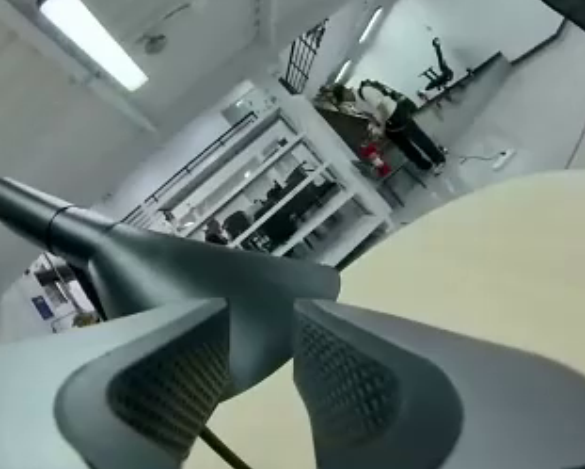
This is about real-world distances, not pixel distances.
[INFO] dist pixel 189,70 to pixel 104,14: 1.6 m.
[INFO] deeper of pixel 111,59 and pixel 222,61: Pixel 222,61.
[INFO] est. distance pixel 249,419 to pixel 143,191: 8.4 m.
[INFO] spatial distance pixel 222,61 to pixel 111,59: 2.1 m.
